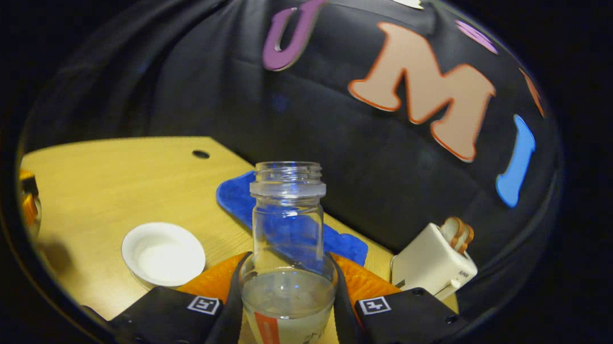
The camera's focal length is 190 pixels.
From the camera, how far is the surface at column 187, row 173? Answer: 37.1 centimeters or so.
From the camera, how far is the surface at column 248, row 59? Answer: 42.5 centimeters or so.
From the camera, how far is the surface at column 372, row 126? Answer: 40.3 centimeters or so.
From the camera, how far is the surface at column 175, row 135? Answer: 51.8 centimeters or so.
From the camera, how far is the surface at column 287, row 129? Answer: 49.2 centimeters or so.
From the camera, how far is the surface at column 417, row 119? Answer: 34.9 centimeters or so.
